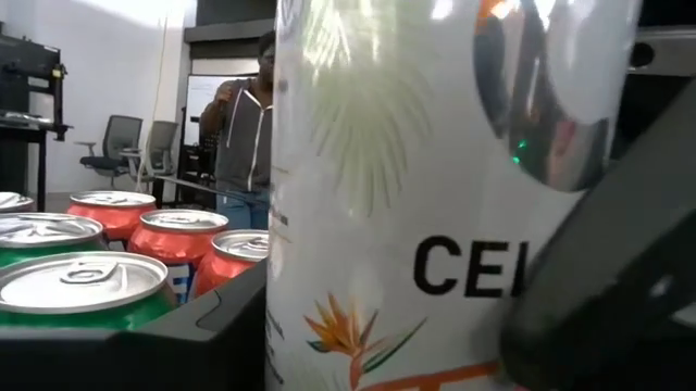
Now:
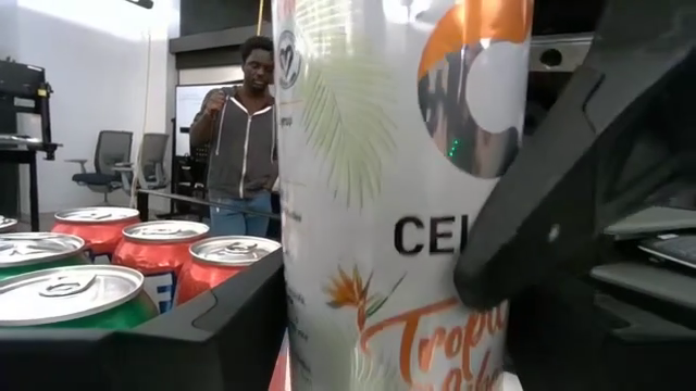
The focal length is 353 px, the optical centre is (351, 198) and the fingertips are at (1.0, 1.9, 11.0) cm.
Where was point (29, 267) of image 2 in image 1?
[49, 250]
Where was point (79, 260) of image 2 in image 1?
[98, 245]
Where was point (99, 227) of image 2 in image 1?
[115, 212]
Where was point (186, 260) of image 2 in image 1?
[207, 252]
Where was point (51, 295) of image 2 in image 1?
[73, 282]
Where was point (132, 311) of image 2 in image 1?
[156, 304]
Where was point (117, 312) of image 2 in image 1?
[142, 305]
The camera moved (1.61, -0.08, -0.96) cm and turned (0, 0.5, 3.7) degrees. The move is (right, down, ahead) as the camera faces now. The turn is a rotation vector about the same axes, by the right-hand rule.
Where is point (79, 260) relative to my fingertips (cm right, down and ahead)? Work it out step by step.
Match in image 1: (98, 245)
Lens distortion: small
With the camera's turn undone = (98, 245) rotated by (0, -0.5, -3.7) degrees = (97, 262)
Parallax in x = 97 - 79 = 18 px
Pixels from centre = 97 - 351 = -254 px
Depth = (focal length * move right - pixels from centre * move ahead) / parallax = (353 * 1.61 - (-254) * (-0.96)) / 18 = (568.33 - 243.84) / 18 = 324.49 / 18 = 18.0 cm
Right of the camera = (x - centre x) * depth / focal length = (79 - 351) * 18.0 / 353 = -13.9 cm
Down from the camera = (y - centre y) * depth / focal length = (260 - 198) * 18.0 / 353 = 3.2 cm
From the fingertips = (right, down, depth) - fingertips = (-13.9, 3.2, 18.0) - (1.0, 1.9, 11.0) = (-14.9, 1.3, 7.0) cm
Between the fingers? no
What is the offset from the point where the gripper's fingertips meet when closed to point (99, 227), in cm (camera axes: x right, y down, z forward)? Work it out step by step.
Match in image 1: (115, 212)
Lens distortion: small
With the camera's turn undone = (115, 212) rotated by (0, -0.5, -3.7) degrees = (112, 227)
Parallax in x = 112 - 99 = 13 px
Pixels from centre = 112 - 351 = -239 px
Depth = (focal length * move right - pixels from centre * move ahead) / parallax = (353 * 1.61 - (-239) * (-0.96)) / 13 = (568.33 - 229.44) / 13 = 338.89 / 13 = 26.1 cm
Right of the camera: about -18.9 cm
Down from the camera: about 2.1 cm
From the fingertips = (right, down, depth) - fingertips = (-18.9, 2.1, 26.1) - (1.0, 1.9, 11.0) = (-19.9, 0.2, 15.1) cm
Between the fingers? no
